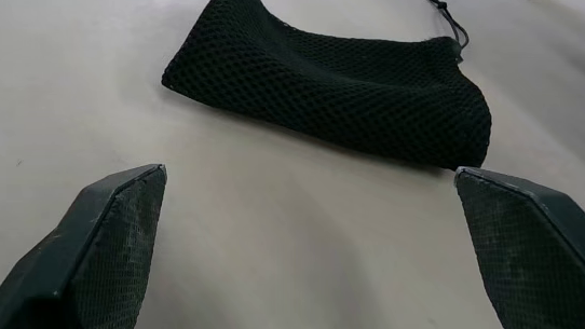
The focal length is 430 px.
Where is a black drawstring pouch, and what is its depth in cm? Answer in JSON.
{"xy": [396, 99], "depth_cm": 17.6}
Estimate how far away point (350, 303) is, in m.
0.13
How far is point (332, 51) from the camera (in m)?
0.22
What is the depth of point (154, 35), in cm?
20.4
